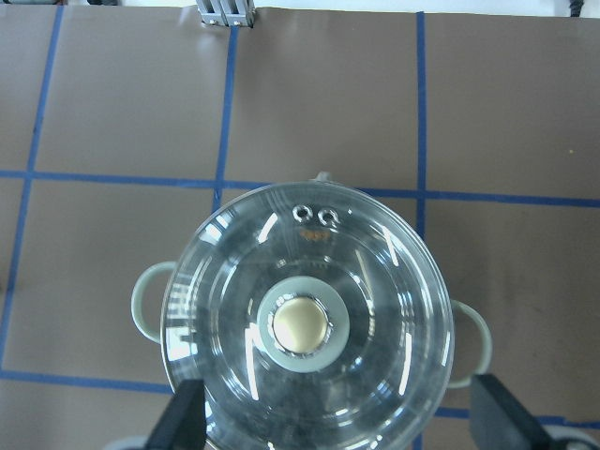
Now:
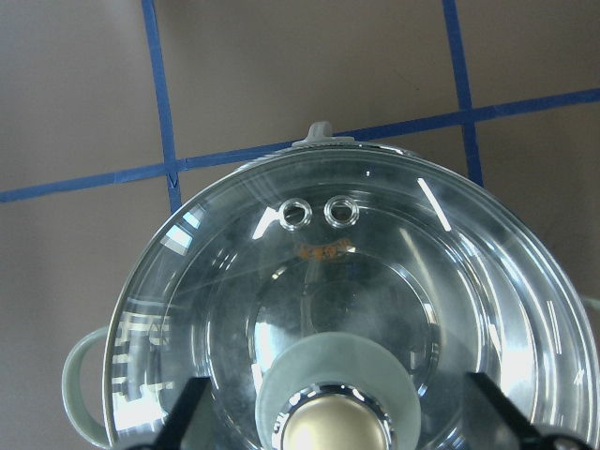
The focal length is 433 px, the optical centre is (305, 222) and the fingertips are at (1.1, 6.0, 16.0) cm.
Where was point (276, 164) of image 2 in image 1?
[296, 186]
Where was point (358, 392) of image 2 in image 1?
[319, 301]
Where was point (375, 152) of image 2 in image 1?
[355, 192]
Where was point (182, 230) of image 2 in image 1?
[231, 211]
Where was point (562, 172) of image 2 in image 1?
[475, 244]
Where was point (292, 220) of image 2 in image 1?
[300, 215]
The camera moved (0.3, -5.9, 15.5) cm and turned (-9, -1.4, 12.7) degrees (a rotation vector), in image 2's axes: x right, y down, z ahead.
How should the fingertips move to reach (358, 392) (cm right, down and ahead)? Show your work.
Match in image 1: (319, 301)
Lens distortion: small
Corrected for the turn = (319, 301) rotated by (9, 1.4, -12.7) degrees = (339, 227)
Shift in y = 227 - 392 = -165 px
Pixels from centre = 227 - 222 = 5 px
Depth = (focal length * move down - pixels from centre * move ahead) / shift = (433 * (-5.9) - 5 * 15.5) / (-165) = (-2554.7 - 77.5) / (-165) = -2632.2 / (-165) = 16.0 cm
Right of the camera = (x - centre x) * depth / focal length = (358 - 305) * 16.0 / 433 = 2.0 cm
Down from the camera = (y - centre y) * depth / focal length = (392 - 222) * 16.0 / 433 = 6.3 cm
From the fingertips = (right, down, depth) - fingertips = (2.0, 6.3, 16.0) - (1.1, 6.0, 16.0) = (0.9, 0.3, 0.0) cm
Between the fingers? yes
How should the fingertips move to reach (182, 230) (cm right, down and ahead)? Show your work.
Match in image 1: (231, 211)
Lens distortion: small
Corrected for the turn = (231, 211) rotated by (9, 1.4, -12.7) degrees = (233, 159)
Shift in y = 159 - 230 = -71 px
Pixels from centre = 159 - 222 = -63 px
Depth = (focal length * move down - pixels from centre * move ahead) / shift = (433 * (-5.9) - (-63) * 15.5) / (-71) = (-2554.7 - (-976.5)) / (-71) = -1578.2 / (-71) = 22.2 cm
Right of the camera = (x - centre x) * depth / focal length = (182 - 305) * 22.2 / 433 = -6.3 cm
Down from the camera = (y - centre y) * depth / focal length = (230 - 222) * 22.2 / 433 = 0.4 cm
From the fingertips = (right, down, depth) - fingertips = (-6.3, 0.4, 22.2) - (1.1, 6.0, 16.0) = (-7.4, -5.6, 6.2) cm
Between the fingers? no
